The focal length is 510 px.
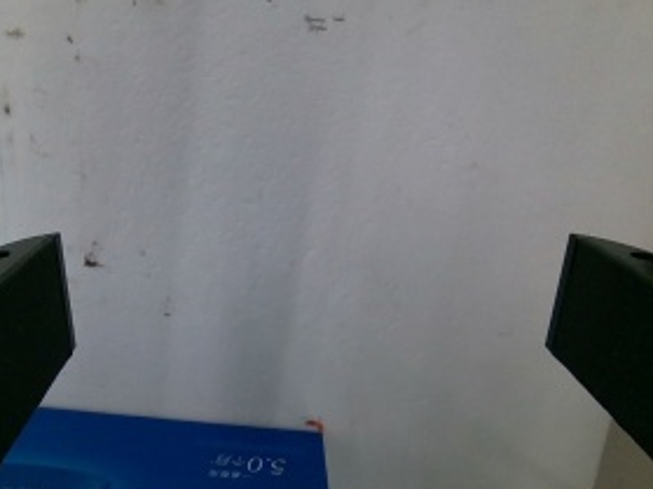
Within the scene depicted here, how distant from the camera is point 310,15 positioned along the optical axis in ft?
0.675

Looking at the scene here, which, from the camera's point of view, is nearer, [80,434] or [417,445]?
[80,434]

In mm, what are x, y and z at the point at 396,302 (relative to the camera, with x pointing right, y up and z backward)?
(31, -27, -241)

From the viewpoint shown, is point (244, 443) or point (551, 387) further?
point (551, 387)

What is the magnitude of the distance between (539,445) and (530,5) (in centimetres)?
20.5

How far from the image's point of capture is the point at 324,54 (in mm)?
210

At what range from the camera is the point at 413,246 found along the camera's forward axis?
0.235 metres

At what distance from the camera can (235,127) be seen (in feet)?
0.701

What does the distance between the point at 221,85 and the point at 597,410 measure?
0.236 meters

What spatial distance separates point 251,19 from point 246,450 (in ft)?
0.615

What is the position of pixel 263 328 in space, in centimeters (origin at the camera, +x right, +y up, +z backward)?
(-3.0, -4.0, -23.8)

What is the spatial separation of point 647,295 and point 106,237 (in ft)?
0.661

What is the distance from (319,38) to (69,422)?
21.0cm

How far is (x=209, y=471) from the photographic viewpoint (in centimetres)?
21.3

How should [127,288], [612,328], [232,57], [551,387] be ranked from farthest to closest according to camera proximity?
[551,387] → [127,288] → [232,57] → [612,328]

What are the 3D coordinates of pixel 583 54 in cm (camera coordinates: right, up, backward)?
(10.4, 7.8, -22.1)

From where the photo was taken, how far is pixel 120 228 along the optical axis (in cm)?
21.9

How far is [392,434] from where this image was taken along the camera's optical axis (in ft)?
0.847

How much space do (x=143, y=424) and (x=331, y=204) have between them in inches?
5.46

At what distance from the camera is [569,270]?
0.330ft

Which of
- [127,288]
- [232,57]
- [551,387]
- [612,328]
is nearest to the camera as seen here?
[612,328]

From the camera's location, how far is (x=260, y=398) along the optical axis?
24.7 centimetres
